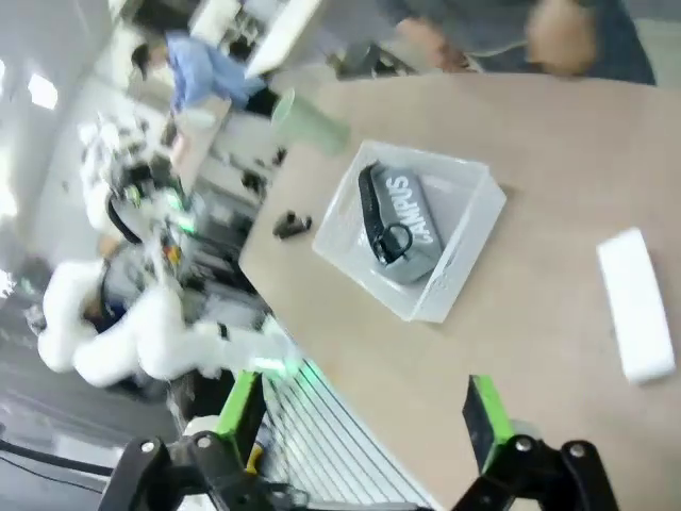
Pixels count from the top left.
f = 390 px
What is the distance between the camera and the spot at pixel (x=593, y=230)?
Approximately 37 centimeters
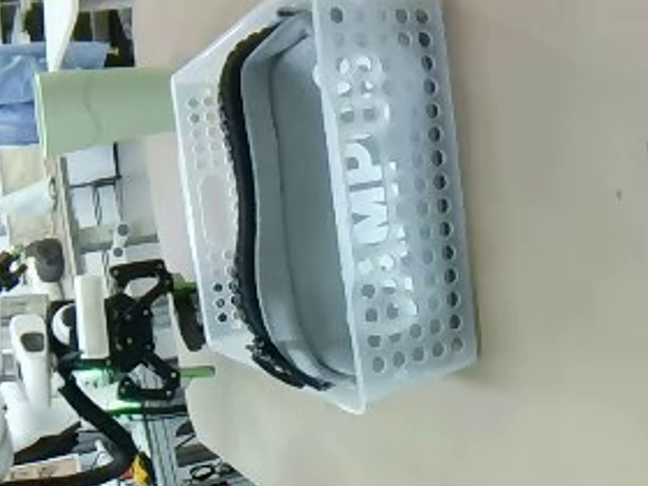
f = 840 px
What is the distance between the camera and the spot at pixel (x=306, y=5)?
Approximately 40 centimeters
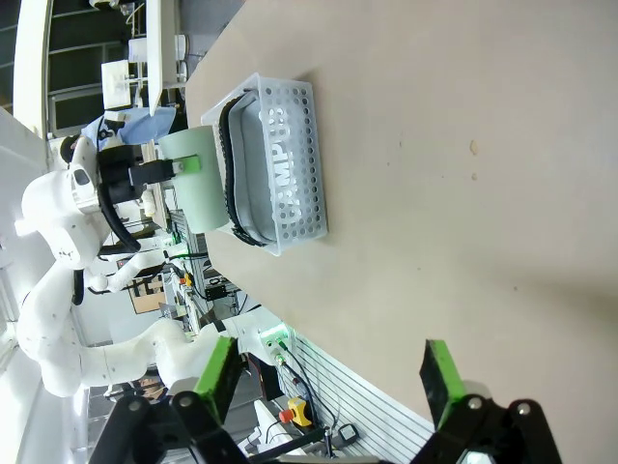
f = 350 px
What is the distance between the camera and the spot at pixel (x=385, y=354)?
Approximately 39 centimeters
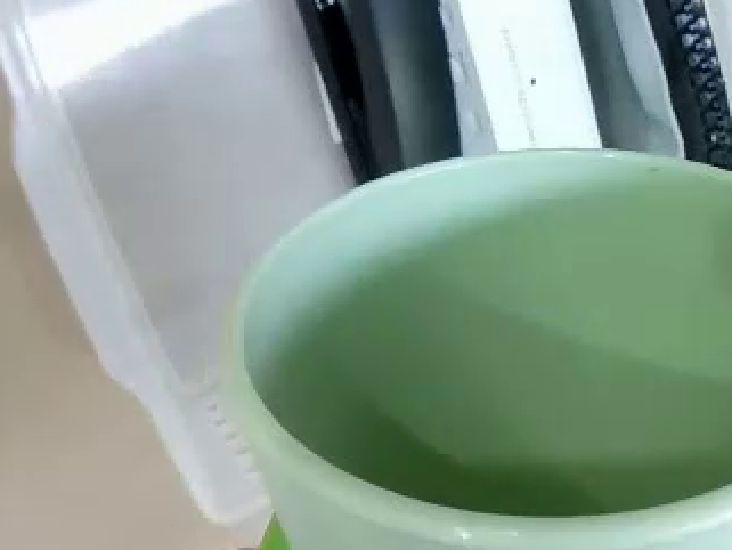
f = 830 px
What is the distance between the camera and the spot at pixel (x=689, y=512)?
Approximately 6 centimeters
